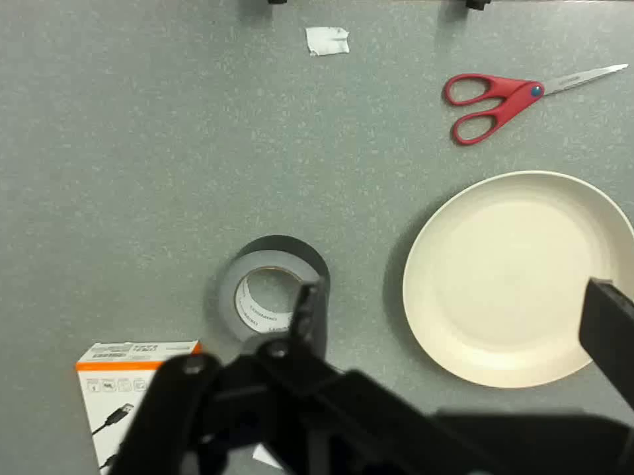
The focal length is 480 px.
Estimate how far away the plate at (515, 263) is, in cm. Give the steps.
True span ~ 25.5 cm
Edges: (448, 371), (590, 184)
Span in the image = sqrt((590 - 448)**2 + (371 - 184)**2) = 235 px
Distance from the camera = focal length * true span / span in the image = 480 * 25.5 / 235 = 52.1 cm
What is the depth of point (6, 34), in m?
0.479
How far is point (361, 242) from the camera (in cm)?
54.5
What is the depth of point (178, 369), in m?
0.106
